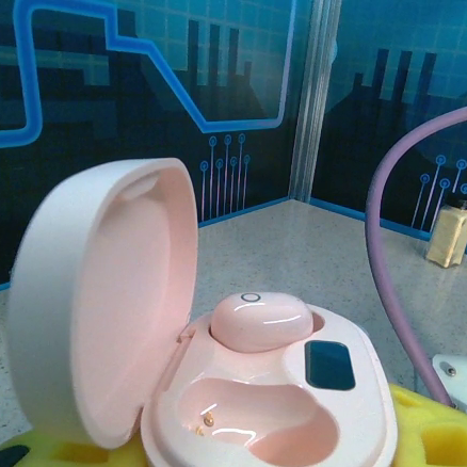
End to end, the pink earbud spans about 2 cm.
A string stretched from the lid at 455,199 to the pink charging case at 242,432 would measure 61 cm.
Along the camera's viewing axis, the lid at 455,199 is 60 cm out.
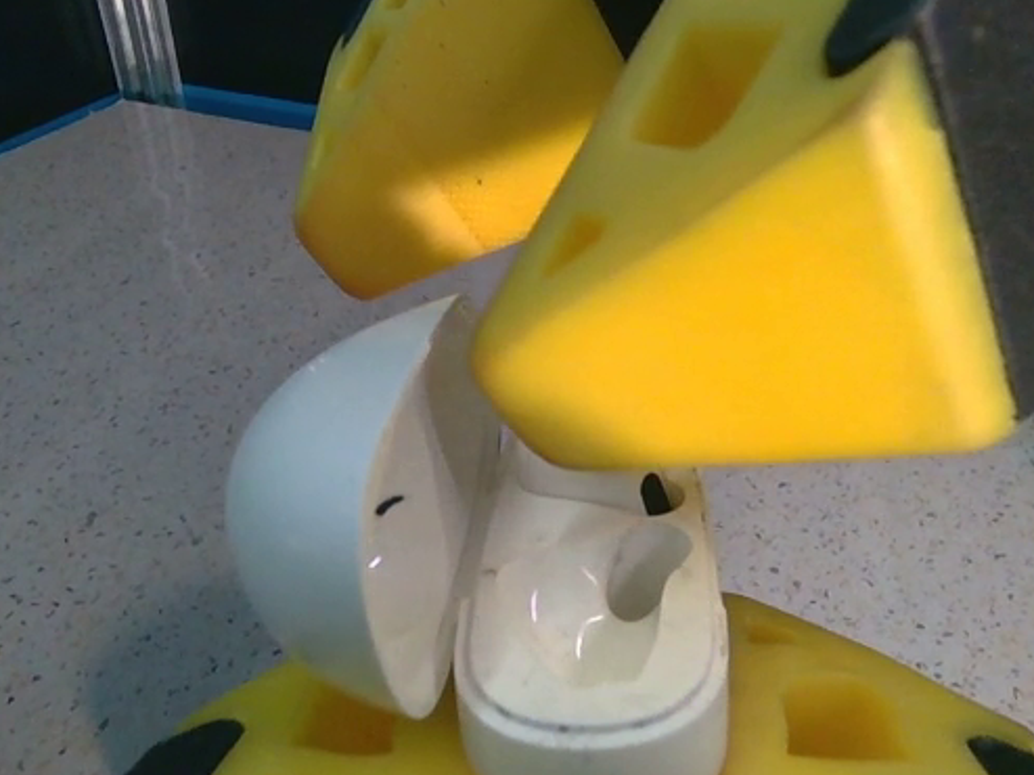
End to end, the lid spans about 3 cm.
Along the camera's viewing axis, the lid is 5 cm out.
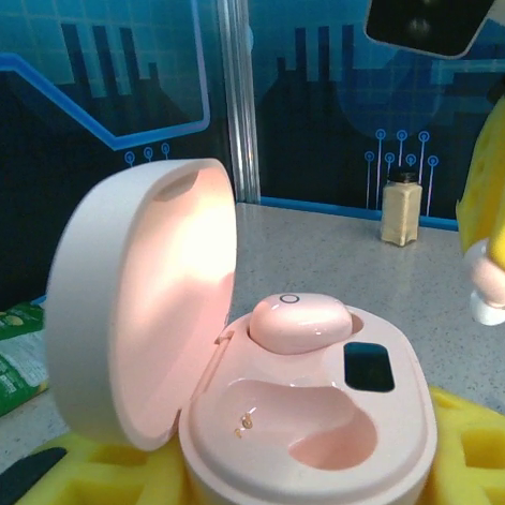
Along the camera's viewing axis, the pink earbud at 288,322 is 8 cm out.
